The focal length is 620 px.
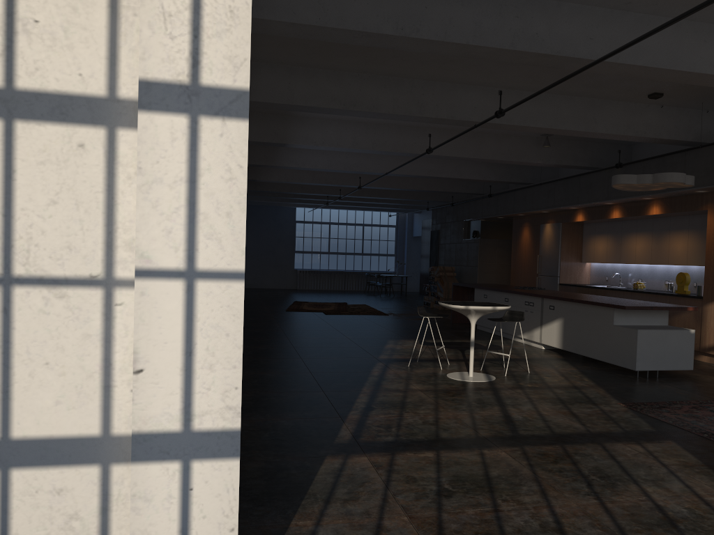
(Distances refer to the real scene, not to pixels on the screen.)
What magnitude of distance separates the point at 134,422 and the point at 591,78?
300 inches

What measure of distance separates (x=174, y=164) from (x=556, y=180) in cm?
1198

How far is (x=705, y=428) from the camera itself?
5739 millimetres

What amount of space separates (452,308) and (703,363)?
482 cm

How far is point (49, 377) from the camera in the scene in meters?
2.39

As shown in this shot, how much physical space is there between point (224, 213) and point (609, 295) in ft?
36.8

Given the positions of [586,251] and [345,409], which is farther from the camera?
[586,251]

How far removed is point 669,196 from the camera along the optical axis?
10.6 meters

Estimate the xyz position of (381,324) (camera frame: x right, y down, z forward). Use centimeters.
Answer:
(-3, 98, 1375)

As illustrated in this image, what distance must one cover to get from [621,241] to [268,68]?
8.33m

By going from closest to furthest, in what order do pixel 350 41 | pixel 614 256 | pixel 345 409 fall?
pixel 350 41 → pixel 345 409 → pixel 614 256

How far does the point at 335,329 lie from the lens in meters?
12.7

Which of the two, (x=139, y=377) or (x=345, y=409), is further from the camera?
(x=345, y=409)

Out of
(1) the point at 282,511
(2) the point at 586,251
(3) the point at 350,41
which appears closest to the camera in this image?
(1) the point at 282,511

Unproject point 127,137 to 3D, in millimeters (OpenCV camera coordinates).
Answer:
(-1000, -562, 2418)

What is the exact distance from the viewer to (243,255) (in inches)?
95.0

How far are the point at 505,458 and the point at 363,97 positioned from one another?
5.40m

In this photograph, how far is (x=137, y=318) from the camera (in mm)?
2328

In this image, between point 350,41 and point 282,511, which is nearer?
point 282,511

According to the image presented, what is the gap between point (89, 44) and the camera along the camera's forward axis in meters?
2.37

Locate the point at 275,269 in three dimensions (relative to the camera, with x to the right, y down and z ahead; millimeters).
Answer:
(-4672, -481, 26826)

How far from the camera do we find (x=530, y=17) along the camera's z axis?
5.76 metres

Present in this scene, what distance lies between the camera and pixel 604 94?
352 inches
